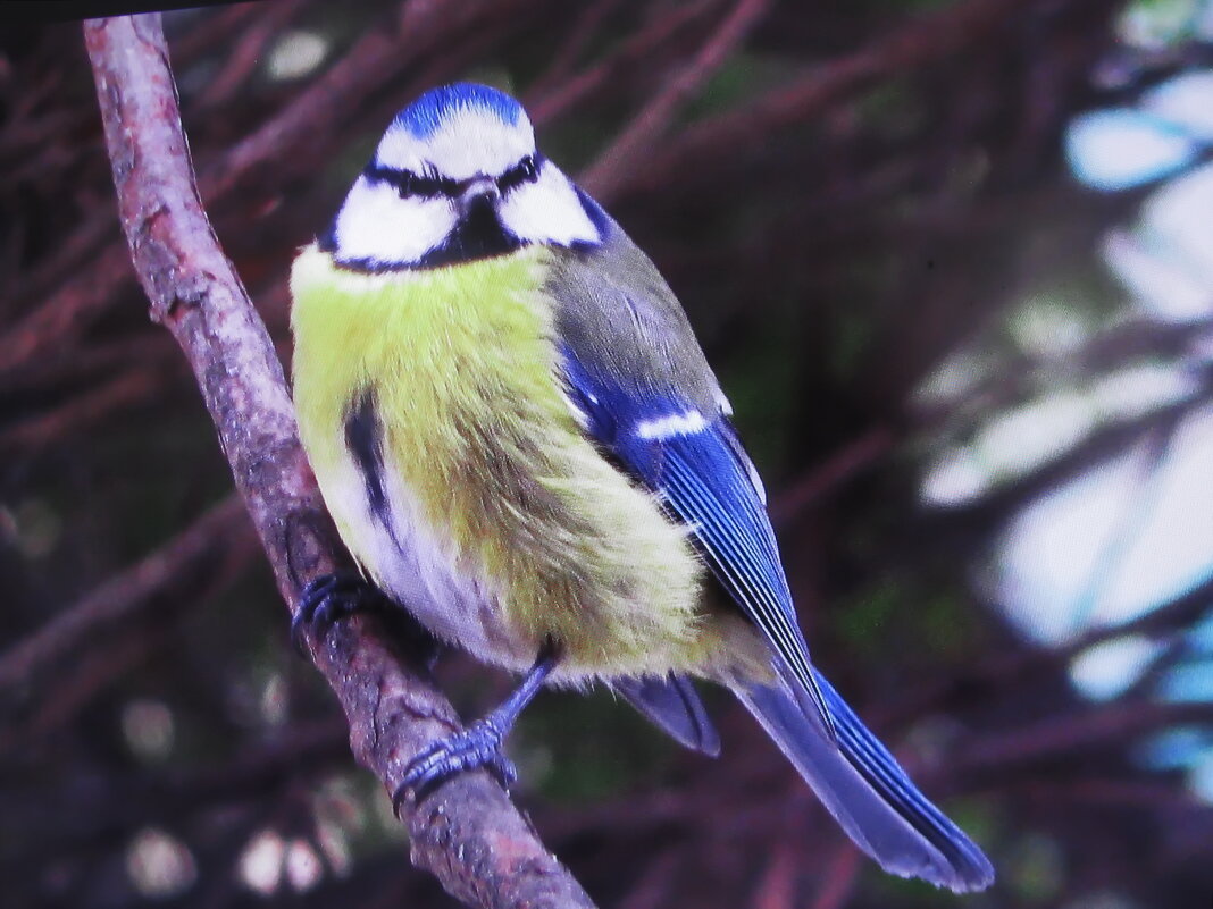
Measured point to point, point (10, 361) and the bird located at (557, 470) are 97 millimetres apart.
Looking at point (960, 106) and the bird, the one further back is point (960, 106).
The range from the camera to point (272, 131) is 256 millimetres.
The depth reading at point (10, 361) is 265 millimetres.
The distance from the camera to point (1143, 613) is 238 millimetres.
